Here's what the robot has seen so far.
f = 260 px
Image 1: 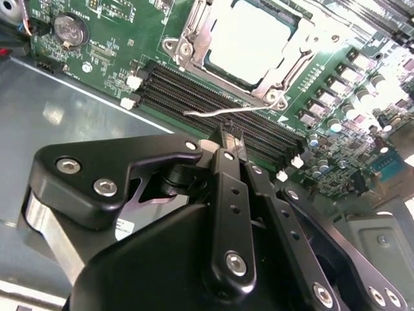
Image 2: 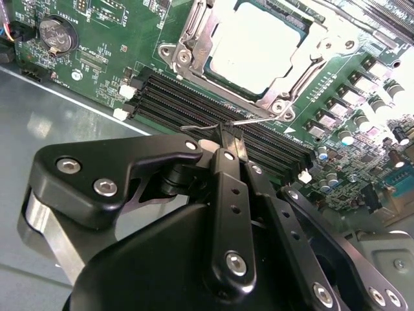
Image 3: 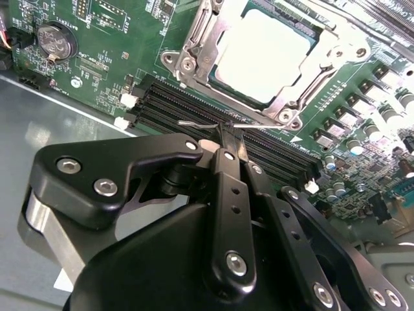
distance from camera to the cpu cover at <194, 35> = 14 cm
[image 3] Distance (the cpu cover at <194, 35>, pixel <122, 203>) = 11 cm
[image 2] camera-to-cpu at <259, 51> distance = 15 cm
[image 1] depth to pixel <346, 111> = 19 cm
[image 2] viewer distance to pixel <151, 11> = 15 cm
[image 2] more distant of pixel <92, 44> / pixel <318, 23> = pixel <92, 44>
